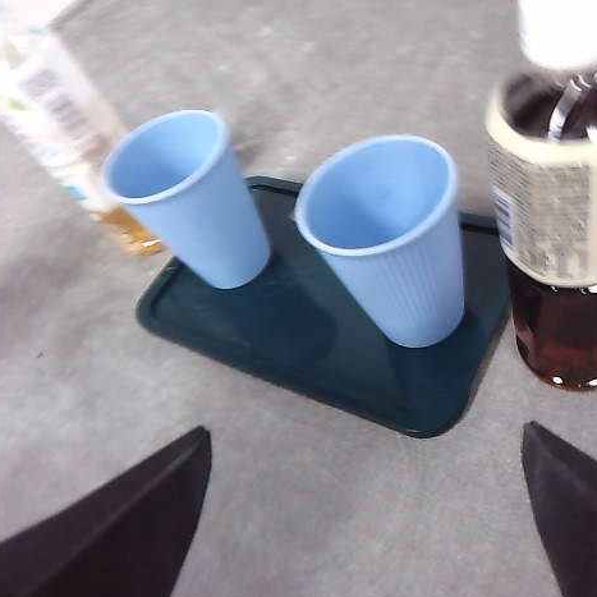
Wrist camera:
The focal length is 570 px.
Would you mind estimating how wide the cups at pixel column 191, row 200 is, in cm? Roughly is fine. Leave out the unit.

7

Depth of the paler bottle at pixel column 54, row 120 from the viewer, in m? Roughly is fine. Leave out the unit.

0.37

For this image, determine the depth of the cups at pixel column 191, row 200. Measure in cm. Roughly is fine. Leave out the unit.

34

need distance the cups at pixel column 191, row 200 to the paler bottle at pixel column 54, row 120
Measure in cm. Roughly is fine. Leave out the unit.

11

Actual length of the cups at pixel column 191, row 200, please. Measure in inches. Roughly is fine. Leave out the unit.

5

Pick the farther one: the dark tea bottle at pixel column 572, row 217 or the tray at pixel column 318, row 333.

tray

